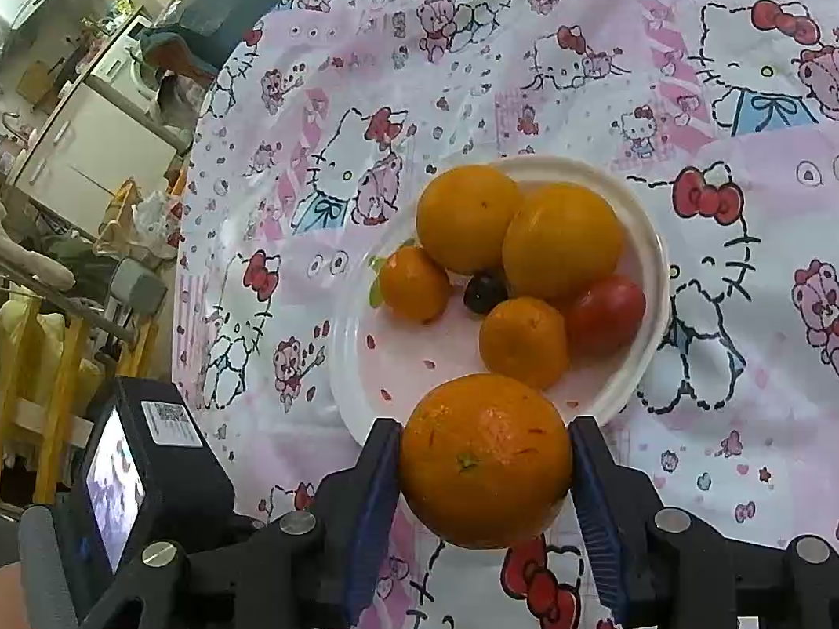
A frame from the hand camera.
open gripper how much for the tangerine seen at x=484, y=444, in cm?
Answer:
4 centimetres
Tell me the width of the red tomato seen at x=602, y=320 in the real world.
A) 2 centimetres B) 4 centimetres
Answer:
B
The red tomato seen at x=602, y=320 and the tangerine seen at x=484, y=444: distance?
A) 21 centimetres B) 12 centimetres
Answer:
B
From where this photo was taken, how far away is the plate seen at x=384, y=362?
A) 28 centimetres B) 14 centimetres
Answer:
A
